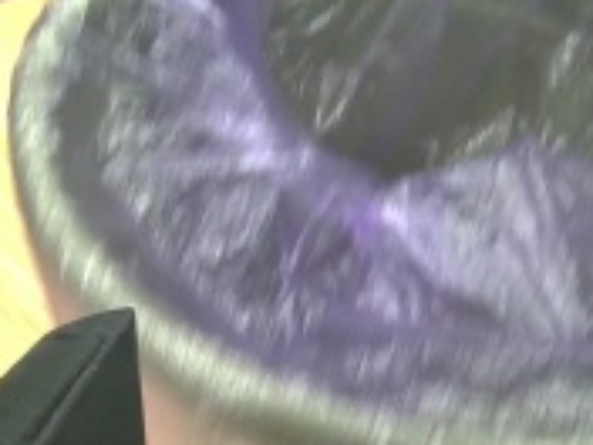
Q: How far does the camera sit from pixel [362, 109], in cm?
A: 30.5
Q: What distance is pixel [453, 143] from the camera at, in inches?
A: 12.3
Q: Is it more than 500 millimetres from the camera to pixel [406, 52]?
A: nope
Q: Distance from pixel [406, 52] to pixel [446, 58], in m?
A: 0.017
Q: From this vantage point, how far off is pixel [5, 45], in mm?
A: 534
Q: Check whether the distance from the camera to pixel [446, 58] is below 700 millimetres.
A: yep
